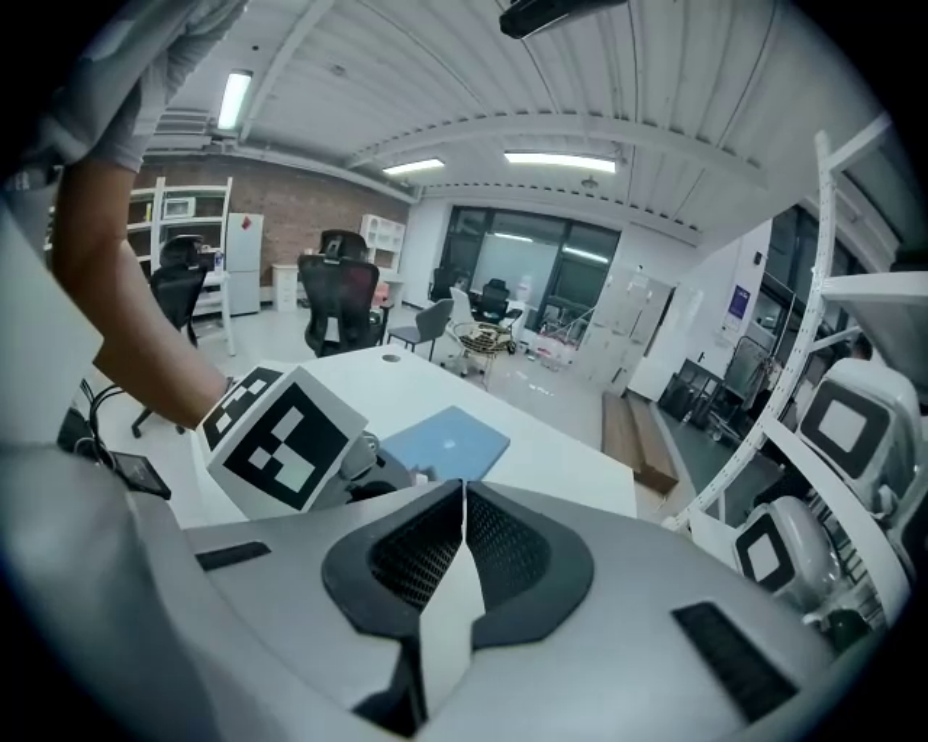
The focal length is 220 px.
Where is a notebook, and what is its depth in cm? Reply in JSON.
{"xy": [450, 444], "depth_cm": 37.8}
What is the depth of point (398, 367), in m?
0.599
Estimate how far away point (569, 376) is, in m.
3.309
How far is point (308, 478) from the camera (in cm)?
9.8
